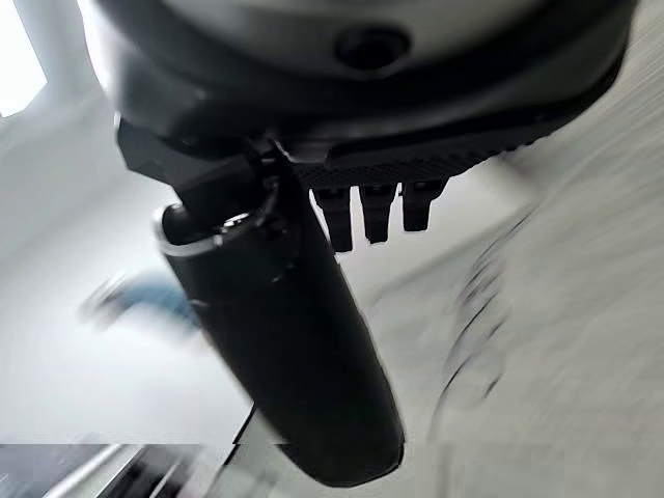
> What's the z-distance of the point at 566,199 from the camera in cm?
92.6 centimeters.
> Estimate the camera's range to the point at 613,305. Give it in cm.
62.0 centimeters.
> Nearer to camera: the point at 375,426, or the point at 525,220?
The point at 375,426.
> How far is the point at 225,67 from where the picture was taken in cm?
4.3 centimeters.
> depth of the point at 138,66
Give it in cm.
4.4 centimeters.
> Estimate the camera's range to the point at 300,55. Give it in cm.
4.3 centimeters.
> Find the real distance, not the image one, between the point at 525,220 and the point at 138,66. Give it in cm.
121.3 centimeters.
